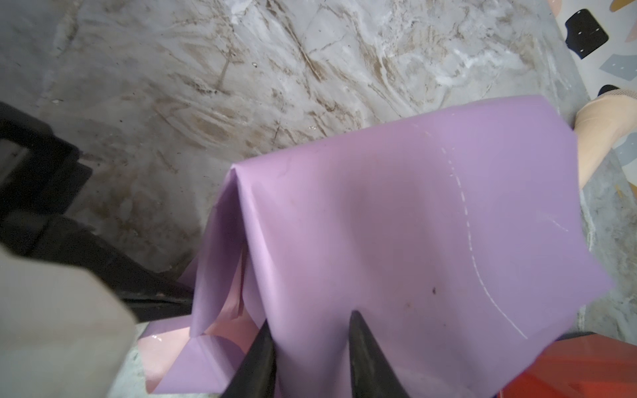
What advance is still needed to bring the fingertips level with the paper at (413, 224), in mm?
Looks like 25mm.
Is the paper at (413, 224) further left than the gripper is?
No.
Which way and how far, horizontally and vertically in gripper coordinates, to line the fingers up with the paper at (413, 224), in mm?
You'd move 48mm to the right and 30mm up.
